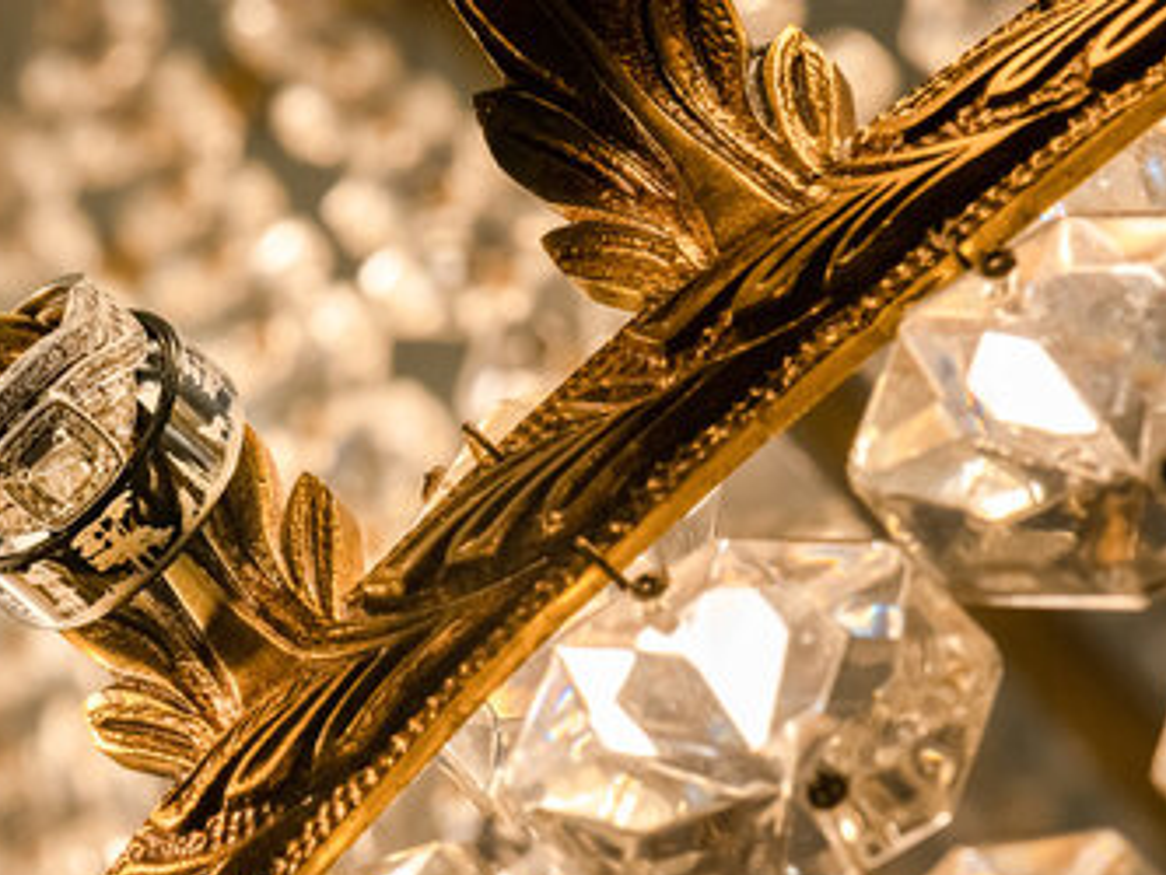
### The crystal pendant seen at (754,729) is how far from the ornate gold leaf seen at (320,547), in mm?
28 mm.

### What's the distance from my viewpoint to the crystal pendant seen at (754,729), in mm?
129 mm.

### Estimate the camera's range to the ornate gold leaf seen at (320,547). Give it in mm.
147 mm.

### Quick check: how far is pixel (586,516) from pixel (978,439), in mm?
18 mm.

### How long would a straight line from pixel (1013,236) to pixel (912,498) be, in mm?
14 mm.

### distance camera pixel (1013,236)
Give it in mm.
137 mm.

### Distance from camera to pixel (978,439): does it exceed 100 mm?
Yep.

